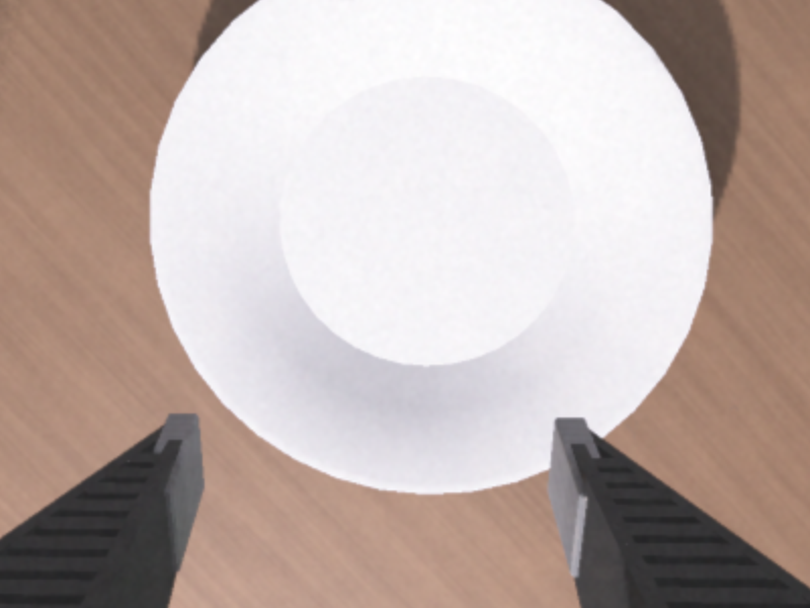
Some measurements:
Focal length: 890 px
Question: Is the plate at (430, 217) left or right of the robot hand?
Answer: right

Question: How far does the hand have to reach forward to get level with the plate (cm)?
Answer: 8.5 cm

Question: Left/right offset of point (116, 92) with respect to the end effector (cm)?
Answer: left 7.6 cm

Question: How far is it, along the gripper's heading, from the fingertips to point (116, 92) (cm)?
Answer: 10.1 cm

